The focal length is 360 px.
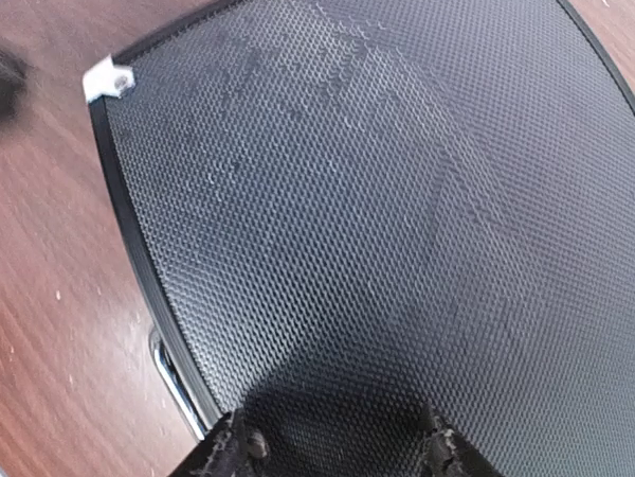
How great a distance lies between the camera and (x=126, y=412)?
15.9cm

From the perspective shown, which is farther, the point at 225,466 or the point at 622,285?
the point at 622,285

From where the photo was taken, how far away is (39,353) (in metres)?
0.16

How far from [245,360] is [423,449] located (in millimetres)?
59

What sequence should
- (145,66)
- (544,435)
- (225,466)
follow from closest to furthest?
(225,466)
(544,435)
(145,66)

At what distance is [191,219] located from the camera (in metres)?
0.10

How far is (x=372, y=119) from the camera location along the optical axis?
0.344 feet

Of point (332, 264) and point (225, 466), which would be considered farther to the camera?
point (332, 264)

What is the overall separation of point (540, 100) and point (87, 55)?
0.26 m

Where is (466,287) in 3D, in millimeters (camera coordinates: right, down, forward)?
(43, 14, 98)

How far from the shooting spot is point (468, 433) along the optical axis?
92mm

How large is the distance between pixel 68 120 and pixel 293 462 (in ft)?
0.73

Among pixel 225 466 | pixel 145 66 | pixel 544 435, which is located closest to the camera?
pixel 225 466

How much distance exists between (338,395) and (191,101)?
0.337 feet

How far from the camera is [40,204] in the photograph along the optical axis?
175 millimetres

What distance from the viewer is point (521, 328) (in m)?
0.10

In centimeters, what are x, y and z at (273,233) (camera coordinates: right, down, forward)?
(-1.2, -0.1, 10.2)

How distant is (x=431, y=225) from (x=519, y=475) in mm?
92

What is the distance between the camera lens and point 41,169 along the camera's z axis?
177mm

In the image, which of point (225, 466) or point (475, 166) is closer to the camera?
point (225, 466)

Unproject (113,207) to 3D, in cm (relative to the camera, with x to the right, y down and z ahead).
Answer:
(-6.7, -1.0, 10.6)

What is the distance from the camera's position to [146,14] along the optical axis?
187mm
